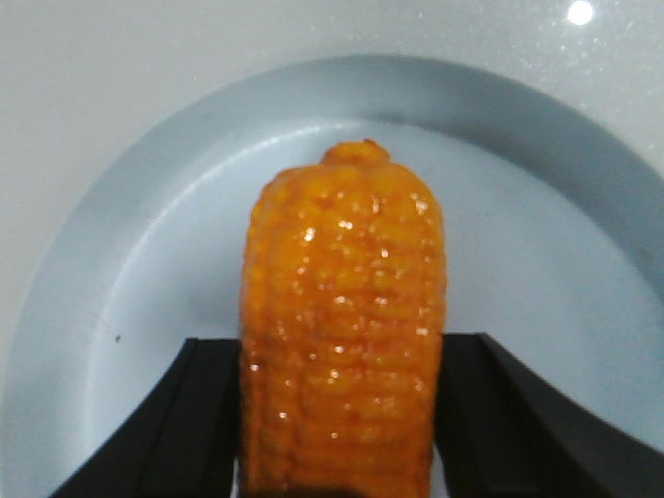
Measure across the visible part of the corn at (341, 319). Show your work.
True size ≈ 4.0 cm
Endpoints: (241, 319), (444, 319)
Size in the image = 444 - 241 = 203 px
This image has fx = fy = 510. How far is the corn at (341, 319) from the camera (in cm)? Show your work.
Distance from the camera = focal length * true size / size in the image = 510 * 4.0 / 203 = 10.0 cm
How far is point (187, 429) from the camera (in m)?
0.083
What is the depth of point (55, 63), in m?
0.162
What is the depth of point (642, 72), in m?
0.133
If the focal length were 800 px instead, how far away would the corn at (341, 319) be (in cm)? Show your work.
Distance from the camera = focal length * true size / size in the image = 800 * 4.0 / 203 = 15.8 cm
